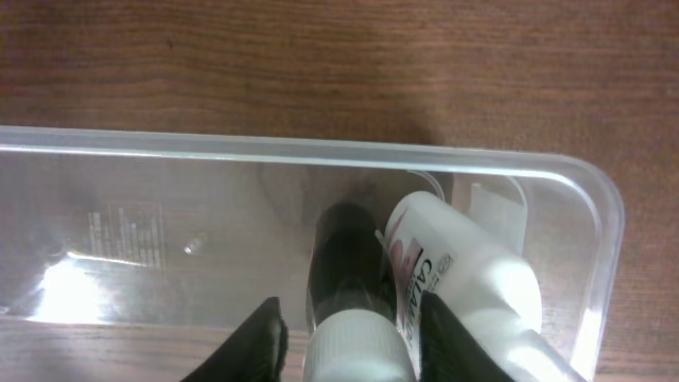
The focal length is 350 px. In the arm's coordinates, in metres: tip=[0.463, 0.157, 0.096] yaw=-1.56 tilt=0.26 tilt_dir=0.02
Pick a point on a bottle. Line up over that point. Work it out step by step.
Bottle: at (357, 351)
Going straight down, the gripper lands at: (335, 316)
Offset right in the picture ~ 0.005 m
Offset up in the picture ~ 0.000 m
Picture right, in the arm's axes = (cos(yaw), sin(yaw)) = (cos(-1.56), sin(-1.56)) = (0.011, -1.000)
Picture up, in the arm's axes = (-sin(yaw), cos(yaw)) = (1.000, 0.011)
Move = offset right * picture right + offset up * picture up = 0.005 * (0.011, -1.000) + 0.000 * (1.000, 0.011) = (0.000, -0.005) m
Goal = tip + move = (0.463, 0.157) + (0.000, -0.005) = (0.463, 0.152) m
Distance to move = sqrt(0.000**2 + (-0.005)**2) = 0.005 m
Lined up to begin with (within 0.02 m)? 0.005 < 0.02, so yes
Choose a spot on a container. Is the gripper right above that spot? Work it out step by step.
Container: at (156, 221)
Going straight down, the gripper lands at: (335, 316)
Offset right in the picture ~ -0.106 m
Offset up in the picture ~ -0.003 m
Picture right, in the arm's axes = (cos(yaw), sin(yaw)) = (cos(-1.56), sin(-1.56)) = (0.011, -1.000)
Picture up, in the arm's axes = (-sin(yaw), cos(yaw)) = (1.000, 0.011)
Move = offset right * picture right + offset up * picture up = -0.106 * (0.011, -1.000) + (-0.003) * (1.000, 0.011) = (-0.004, 0.106) m
Goal = tip + move = (0.463, 0.157) + (-0.004, 0.106) = (0.459, 0.263) m
Distance to move = sqrt((-0.004)**2 + 0.106**2) = 0.106 m
Lined up (within 0.02 m)? 0.106 >= 0.02, so no
